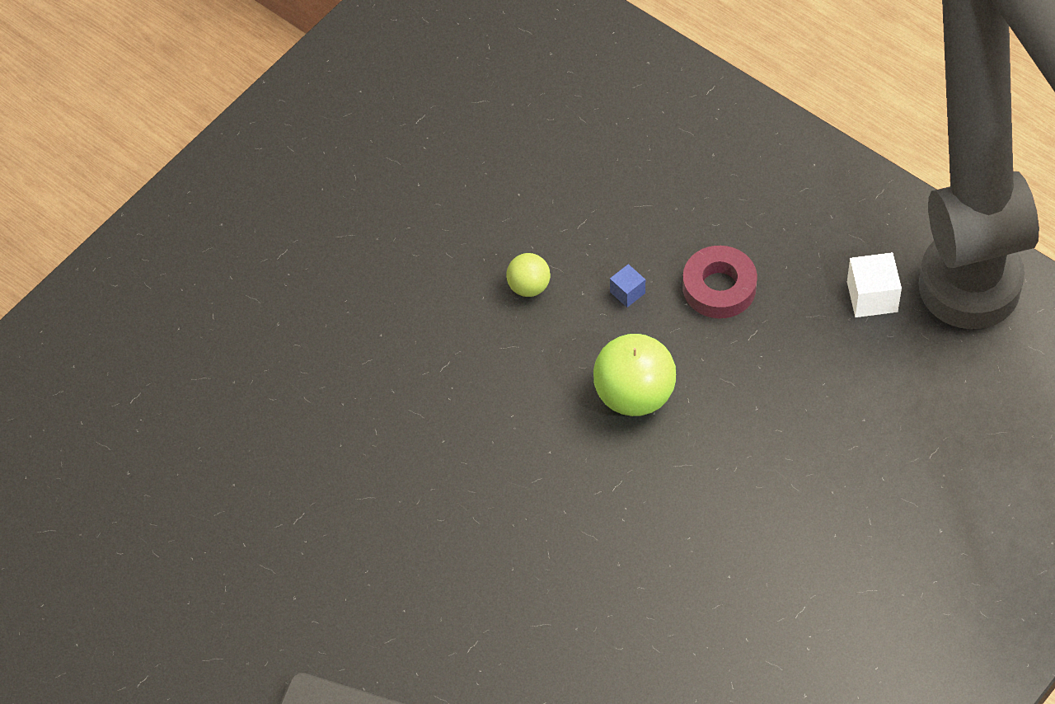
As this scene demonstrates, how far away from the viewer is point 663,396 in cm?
232.3

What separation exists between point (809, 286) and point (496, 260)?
28.9 centimetres

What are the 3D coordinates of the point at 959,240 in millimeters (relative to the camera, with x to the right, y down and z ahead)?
(373, -96, 2288)

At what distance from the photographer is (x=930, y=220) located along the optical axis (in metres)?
2.349

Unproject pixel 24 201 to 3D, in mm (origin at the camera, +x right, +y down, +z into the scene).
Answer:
(-679, -203, 3581)

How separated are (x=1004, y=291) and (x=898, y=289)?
9.4 cm

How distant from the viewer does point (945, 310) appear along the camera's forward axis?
237.9 cm

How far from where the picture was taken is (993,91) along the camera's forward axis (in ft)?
7.279

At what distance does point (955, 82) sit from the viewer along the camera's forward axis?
7.293 feet

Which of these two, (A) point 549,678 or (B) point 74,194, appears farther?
(B) point 74,194

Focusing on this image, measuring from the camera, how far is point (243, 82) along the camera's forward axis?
3675 millimetres

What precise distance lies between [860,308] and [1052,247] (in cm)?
116.7

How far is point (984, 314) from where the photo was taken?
7.777 feet

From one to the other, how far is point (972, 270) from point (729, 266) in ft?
0.727

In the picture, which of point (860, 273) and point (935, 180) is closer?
point (860, 273)

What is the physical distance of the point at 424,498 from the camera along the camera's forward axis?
7.615 ft
